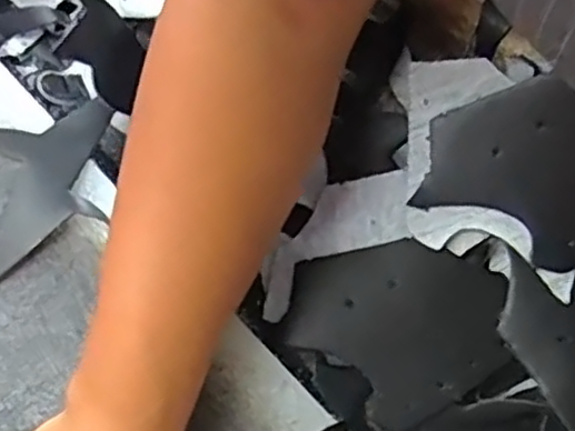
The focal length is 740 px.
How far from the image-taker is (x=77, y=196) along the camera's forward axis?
40.2cm

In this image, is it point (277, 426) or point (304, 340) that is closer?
point (277, 426)

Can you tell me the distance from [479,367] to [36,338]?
0.23 metres

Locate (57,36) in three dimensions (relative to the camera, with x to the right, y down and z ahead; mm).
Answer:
(-144, -112, 469)

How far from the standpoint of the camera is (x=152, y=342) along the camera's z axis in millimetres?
322

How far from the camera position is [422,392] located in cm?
39.4

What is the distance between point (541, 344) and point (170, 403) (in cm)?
19.1

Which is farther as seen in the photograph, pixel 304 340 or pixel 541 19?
pixel 304 340

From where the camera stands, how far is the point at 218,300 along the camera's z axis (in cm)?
33.3

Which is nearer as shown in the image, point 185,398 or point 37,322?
point 185,398

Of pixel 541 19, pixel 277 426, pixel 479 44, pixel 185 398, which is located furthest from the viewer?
pixel 479 44

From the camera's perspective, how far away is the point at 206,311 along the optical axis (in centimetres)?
33.1

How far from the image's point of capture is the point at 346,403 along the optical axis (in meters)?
0.40

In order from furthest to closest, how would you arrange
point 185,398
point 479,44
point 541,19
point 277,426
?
1. point 479,44
2. point 277,426
3. point 185,398
4. point 541,19

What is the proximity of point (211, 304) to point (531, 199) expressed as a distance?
0.18 metres

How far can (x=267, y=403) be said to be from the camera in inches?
14.53

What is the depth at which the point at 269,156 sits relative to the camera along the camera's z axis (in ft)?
1.10

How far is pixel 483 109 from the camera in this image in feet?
1.29

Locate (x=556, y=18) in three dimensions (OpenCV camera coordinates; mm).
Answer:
(103, -75, 282)

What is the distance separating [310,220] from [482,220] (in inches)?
3.73

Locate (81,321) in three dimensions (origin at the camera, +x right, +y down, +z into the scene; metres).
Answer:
(-0.108, 0.056, 0.389)

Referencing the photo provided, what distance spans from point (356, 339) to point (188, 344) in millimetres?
111

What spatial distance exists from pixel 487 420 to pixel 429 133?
156 millimetres
